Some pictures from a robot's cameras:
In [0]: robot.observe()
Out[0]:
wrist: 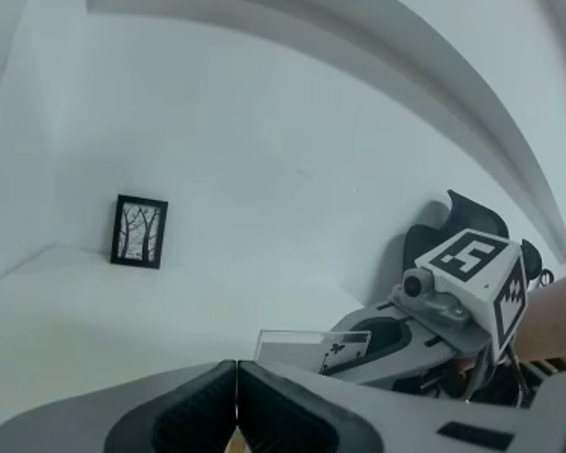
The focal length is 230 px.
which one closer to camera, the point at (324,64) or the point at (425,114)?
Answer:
The point at (324,64)
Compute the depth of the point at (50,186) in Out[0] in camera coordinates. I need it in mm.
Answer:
341 mm
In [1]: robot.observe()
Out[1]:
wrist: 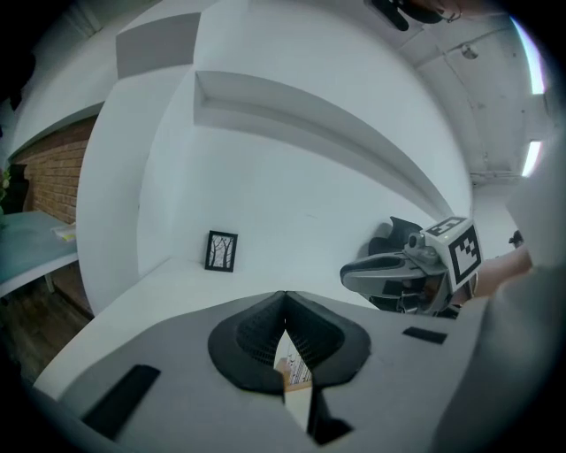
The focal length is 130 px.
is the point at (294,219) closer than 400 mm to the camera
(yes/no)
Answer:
No
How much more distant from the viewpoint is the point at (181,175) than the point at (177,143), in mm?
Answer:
78 mm
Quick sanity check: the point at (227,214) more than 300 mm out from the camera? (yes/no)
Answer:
Yes
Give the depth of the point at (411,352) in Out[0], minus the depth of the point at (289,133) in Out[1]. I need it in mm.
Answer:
-376 mm
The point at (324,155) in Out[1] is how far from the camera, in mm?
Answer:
572 mm
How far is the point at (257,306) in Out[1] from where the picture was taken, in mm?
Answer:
82 mm
